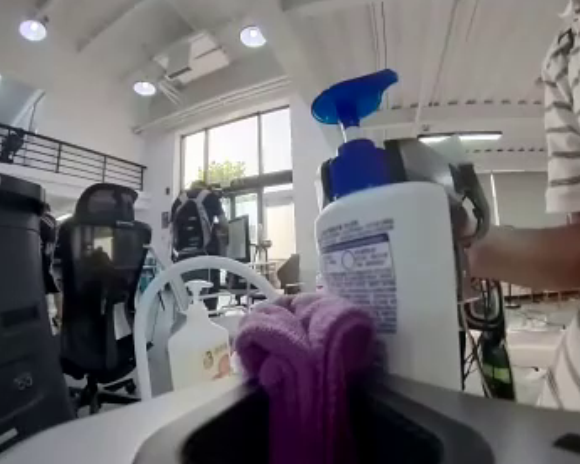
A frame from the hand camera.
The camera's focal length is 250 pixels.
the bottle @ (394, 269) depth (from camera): 9.6cm
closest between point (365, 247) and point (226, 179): point (365, 247)
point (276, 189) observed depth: 556.6cm
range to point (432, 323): 9.0cm
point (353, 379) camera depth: 8.2cm
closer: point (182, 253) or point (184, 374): point (184, 374)
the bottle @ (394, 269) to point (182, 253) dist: 193.6cm
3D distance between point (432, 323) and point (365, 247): 4.2cm
